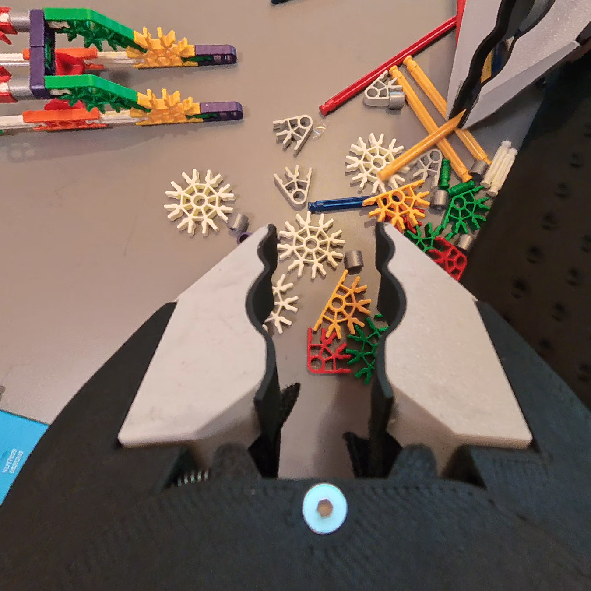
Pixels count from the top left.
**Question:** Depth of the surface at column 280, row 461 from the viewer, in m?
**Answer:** 0.192 metres.

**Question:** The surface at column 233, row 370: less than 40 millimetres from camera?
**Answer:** No.

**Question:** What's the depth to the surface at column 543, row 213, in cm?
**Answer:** 18.0 centimetres.

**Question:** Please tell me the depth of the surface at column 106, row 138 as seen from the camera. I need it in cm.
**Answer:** 20.8 centimetres.

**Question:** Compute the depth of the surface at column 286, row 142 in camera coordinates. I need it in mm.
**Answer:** 202 millimetres.

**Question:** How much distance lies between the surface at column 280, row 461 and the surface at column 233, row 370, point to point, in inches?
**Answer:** 5.2 inches.

